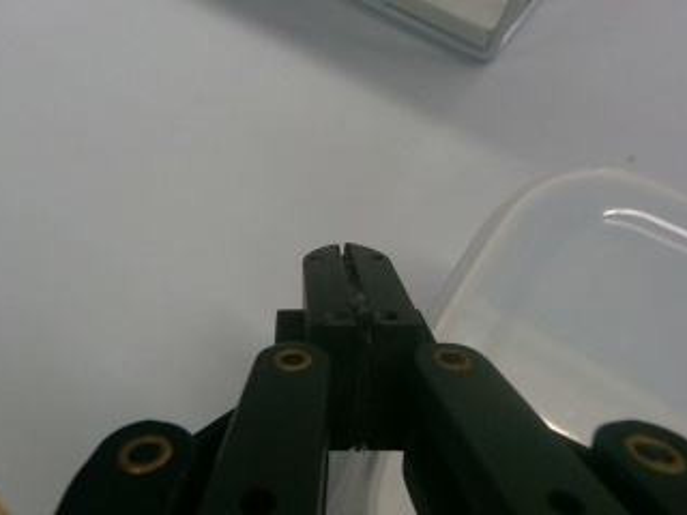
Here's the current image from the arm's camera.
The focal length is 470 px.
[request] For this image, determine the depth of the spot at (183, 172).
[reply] That's 18.4 centimeters.
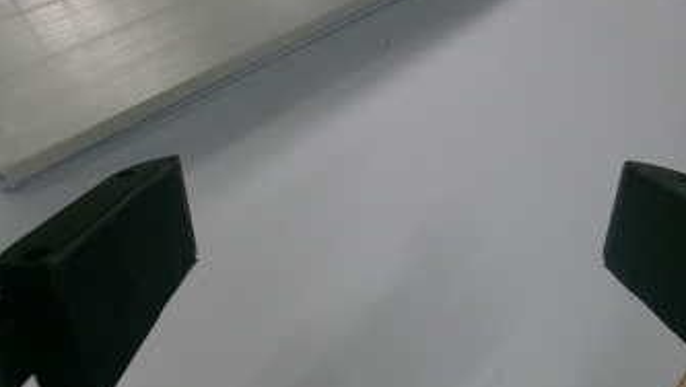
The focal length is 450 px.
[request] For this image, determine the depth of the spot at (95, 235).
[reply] That's 6.9 centimeters.
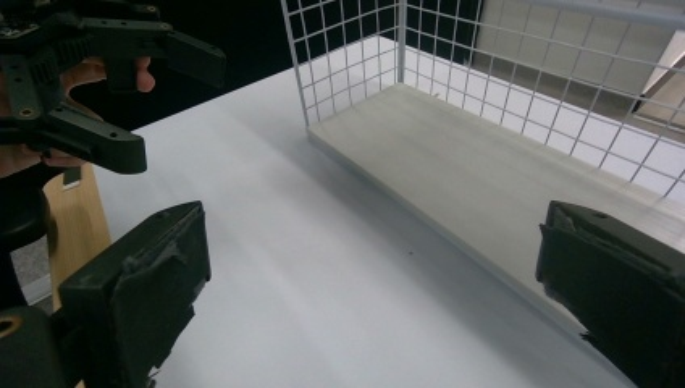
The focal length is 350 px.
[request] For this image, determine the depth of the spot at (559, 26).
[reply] That's 145.4 centimeters.
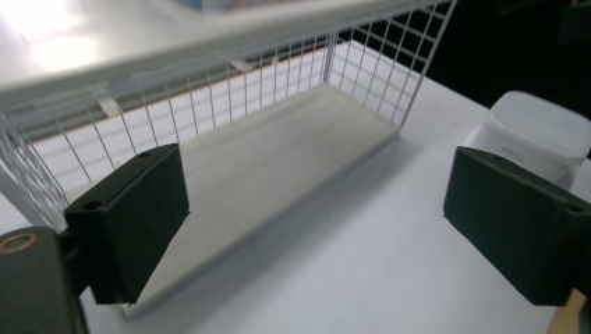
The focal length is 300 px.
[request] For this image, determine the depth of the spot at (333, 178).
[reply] That's 36.3 centimeters.
